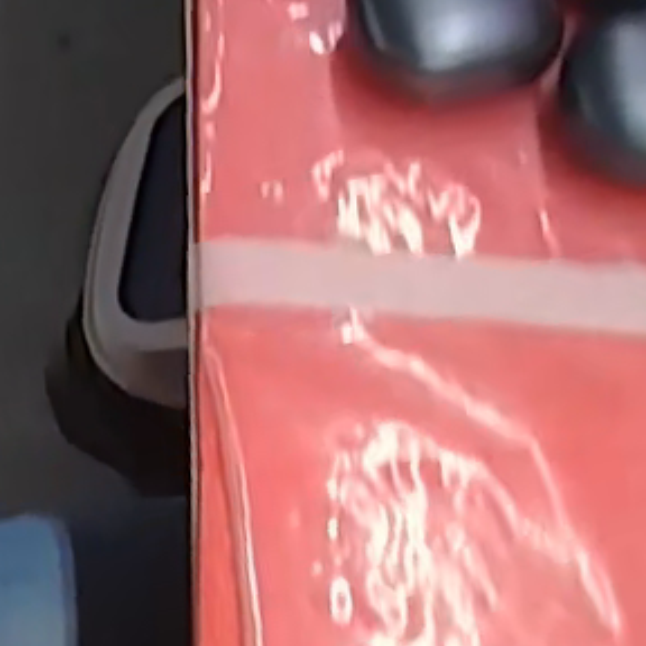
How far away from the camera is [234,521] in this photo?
0.309 m

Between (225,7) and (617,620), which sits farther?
(225,7)

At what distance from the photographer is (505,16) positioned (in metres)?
0.350

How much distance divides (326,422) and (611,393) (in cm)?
7.4

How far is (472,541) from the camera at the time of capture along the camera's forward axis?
310 mm

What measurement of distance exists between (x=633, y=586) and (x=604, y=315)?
7.0 centimetres

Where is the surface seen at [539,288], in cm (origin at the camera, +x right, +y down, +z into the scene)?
(5.6, -0.9, 33.9)

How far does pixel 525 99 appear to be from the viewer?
0.356m

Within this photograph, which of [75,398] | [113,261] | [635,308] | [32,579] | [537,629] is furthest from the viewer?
[75,398]

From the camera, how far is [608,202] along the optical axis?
35.6cm

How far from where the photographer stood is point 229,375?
0.325 meters

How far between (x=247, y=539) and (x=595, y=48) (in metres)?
0.164

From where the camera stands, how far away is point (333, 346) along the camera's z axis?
327 mm

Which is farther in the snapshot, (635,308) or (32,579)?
(32,579)

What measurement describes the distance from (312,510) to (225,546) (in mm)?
23

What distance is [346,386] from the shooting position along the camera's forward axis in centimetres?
32.2

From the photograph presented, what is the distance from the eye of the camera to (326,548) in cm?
30.6

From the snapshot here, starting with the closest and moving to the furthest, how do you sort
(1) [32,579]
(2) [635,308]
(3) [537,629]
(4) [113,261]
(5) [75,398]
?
(3) [537,629] < (2) [635,308] < (1) [32,579] < (4) [113,261] < (5) [75,398]

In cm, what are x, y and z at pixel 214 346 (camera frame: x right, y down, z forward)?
(-2.9, 0.6, 32.8)

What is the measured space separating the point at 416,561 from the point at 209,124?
133 millimetres

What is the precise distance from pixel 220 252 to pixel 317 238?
0.086ft

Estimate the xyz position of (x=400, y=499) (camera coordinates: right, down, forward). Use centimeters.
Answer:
(1.9, 4.3, 31.3)

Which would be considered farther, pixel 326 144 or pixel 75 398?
pixel 75 398
